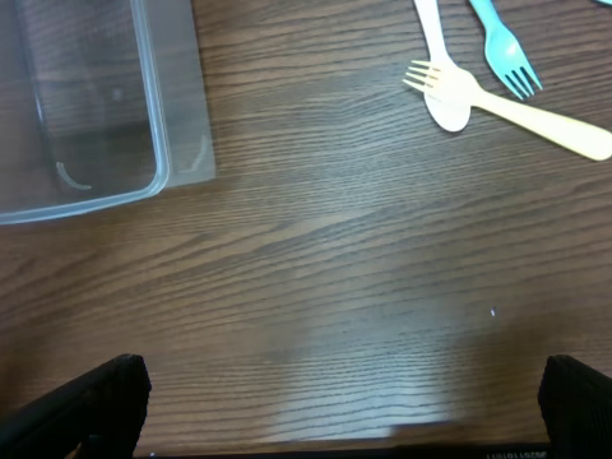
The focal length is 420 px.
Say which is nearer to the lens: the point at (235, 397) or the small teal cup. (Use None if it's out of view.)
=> None
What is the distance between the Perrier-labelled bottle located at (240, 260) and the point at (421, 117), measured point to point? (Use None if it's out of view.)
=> None
Point to a cream fork, then give the depth in mm. (Use None if it's out of view.)
=> (533, 117), 284 mm
Find the depth of the point at (409, 176).
=> 321 mm
what is distance of the blue fork to the camera
(Use None if it's out of view.)
=> 285 mm
How much distance separates the camera from the white spoon? (Use None if it's out of view.)
=> 295 mm
